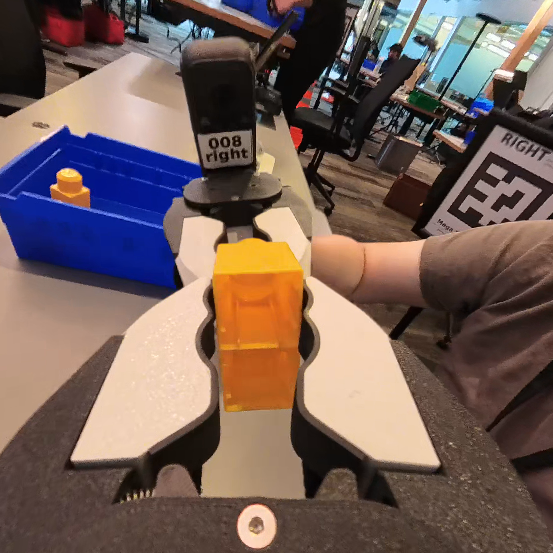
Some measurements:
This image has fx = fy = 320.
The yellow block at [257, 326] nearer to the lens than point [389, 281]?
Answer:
yes
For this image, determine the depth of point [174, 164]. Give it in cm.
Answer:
53.5 cm
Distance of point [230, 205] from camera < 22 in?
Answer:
yes
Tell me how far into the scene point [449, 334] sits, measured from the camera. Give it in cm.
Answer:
182.9 cm
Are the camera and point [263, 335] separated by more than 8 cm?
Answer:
yes
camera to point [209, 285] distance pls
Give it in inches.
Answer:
4.6 in
